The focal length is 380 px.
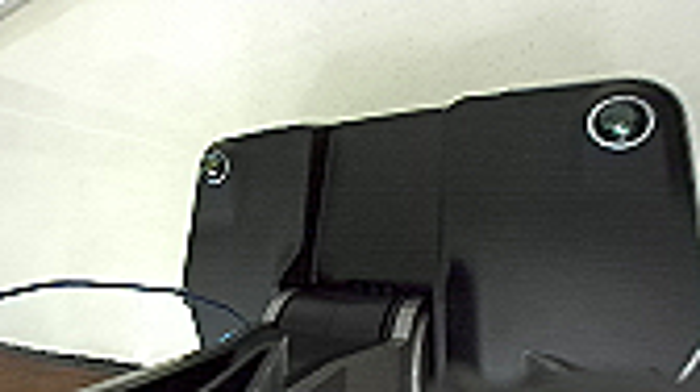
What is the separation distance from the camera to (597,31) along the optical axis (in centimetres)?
64.8

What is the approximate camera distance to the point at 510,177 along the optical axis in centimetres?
41.5

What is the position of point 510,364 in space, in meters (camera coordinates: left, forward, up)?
(-0.163, 0.381, -0.170)

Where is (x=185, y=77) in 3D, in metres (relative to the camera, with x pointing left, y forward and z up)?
(0.468, 1.080, 0.342)

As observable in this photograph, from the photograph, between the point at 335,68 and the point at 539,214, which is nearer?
the point at 539,214

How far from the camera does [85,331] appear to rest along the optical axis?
3.859ft

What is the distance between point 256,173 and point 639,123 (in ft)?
1.575

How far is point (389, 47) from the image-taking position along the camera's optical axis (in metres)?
0.814

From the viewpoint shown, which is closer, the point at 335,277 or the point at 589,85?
the point at 589,85

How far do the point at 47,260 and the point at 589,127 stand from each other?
5.222 feet

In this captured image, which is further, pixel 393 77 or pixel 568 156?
pixel 393 77

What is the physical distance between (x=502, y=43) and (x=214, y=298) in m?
0.679

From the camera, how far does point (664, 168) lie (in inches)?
14.18

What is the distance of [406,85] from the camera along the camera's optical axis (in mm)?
791

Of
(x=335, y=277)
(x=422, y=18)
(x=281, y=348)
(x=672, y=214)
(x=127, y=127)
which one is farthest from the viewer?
(x=127, y=127)

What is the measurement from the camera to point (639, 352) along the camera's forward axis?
13.77 inches

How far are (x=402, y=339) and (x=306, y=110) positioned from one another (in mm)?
656

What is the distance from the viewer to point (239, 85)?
98.6 cm

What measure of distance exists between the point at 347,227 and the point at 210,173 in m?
0.249

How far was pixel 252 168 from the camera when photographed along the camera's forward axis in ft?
1.934

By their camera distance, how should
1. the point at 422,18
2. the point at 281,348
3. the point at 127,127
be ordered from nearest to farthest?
the point at 281,348 → the point at 422,18 → the point at 127,127

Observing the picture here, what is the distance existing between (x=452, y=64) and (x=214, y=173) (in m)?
0.500

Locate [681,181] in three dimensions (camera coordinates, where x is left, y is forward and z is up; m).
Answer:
(-0.311, 0.354, 0.014)
